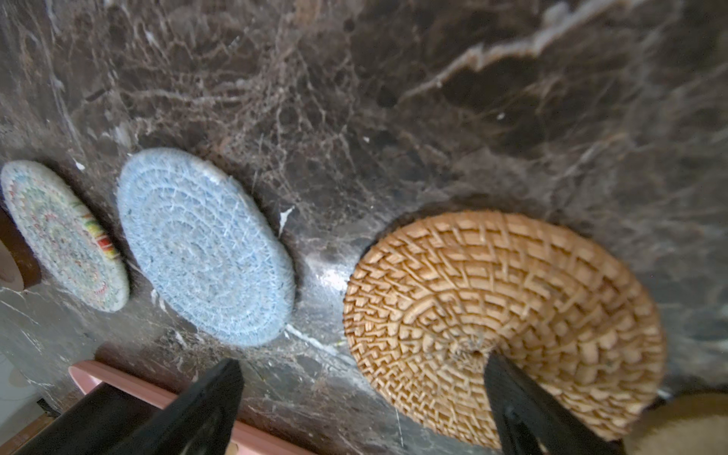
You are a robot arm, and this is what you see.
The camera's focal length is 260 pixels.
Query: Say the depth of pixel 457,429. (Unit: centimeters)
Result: 11.1 centimeters.
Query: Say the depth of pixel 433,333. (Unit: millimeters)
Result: 97 millimeters.
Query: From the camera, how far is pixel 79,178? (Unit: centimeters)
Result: 15.1 centimeters.
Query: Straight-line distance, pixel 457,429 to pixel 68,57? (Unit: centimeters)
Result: 23.2 centimeters.
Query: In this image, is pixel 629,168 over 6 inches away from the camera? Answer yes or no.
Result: No.
